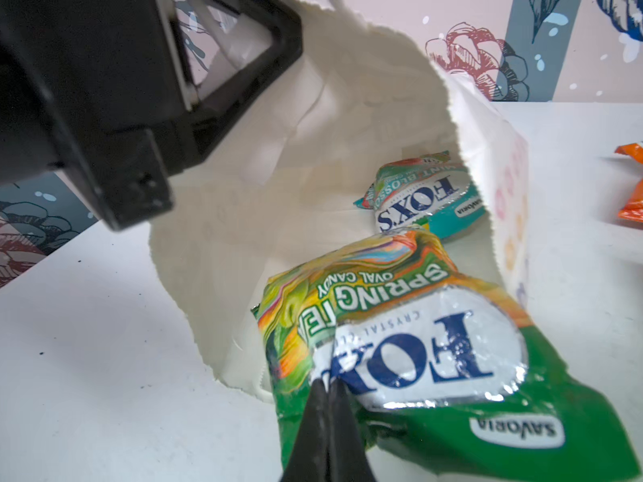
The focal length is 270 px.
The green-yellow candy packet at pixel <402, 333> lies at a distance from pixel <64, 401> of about 12 in.
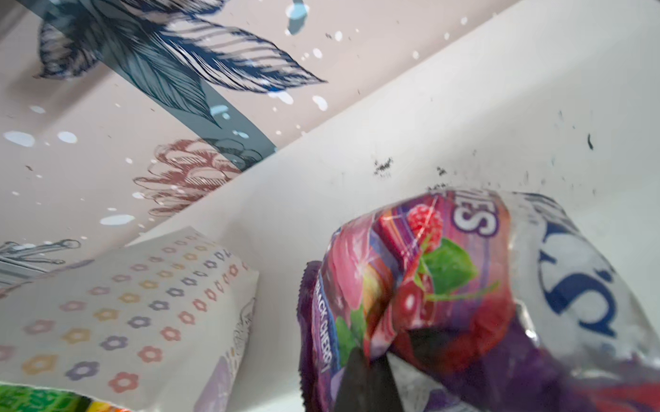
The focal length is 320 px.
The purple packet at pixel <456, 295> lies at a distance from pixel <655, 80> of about 14 in.
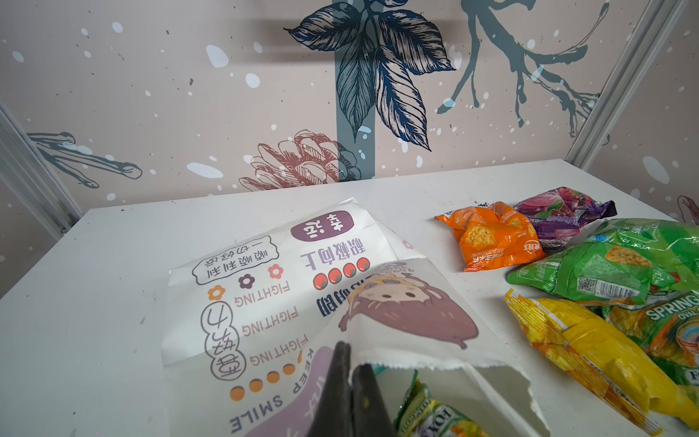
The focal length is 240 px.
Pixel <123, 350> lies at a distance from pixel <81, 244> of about 10 in.
